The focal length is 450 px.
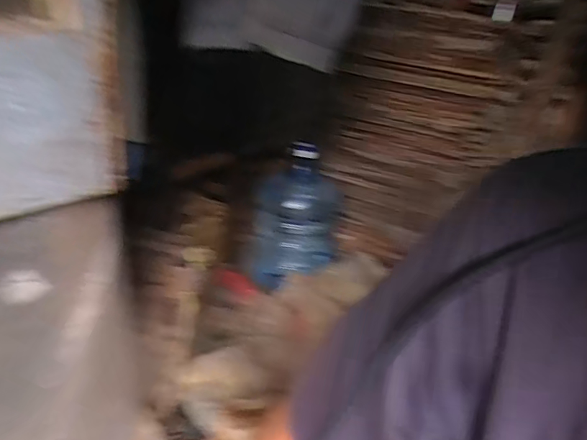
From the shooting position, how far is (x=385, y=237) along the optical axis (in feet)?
4.951

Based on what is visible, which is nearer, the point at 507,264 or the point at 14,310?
the point at 507,264

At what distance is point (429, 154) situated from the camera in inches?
53.61

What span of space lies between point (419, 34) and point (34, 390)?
4.054ft

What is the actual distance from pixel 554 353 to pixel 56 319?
601 millimetres

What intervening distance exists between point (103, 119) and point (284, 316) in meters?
0.844

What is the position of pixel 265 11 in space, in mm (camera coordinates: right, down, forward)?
(-24, -177, 379)

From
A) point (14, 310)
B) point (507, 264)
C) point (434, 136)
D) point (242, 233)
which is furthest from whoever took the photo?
point (242, 233)

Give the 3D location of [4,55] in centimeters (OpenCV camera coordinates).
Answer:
(-26.2, -14.9, 40.4)

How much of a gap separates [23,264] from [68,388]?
211 millimetres

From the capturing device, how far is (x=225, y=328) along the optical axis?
3.823 feet

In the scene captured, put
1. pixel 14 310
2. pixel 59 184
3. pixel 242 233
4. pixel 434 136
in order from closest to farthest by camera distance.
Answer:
pixel 59 184 < pixel 14 310 < pixel 434 136 < pixel 242 233

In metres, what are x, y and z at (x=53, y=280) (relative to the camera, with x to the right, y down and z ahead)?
(-0.308, 0.077, 0.573)

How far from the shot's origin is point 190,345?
2.737 ft

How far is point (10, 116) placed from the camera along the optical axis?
0.429 metres

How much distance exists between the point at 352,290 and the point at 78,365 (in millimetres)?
775

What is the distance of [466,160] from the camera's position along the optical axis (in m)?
1.355

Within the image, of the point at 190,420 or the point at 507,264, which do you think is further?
the point at 190,420

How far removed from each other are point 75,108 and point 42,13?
0.304ft

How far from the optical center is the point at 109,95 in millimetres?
497

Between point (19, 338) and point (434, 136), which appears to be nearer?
point (19, 338)

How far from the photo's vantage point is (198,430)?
2.622 feet

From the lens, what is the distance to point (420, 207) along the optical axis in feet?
4.658
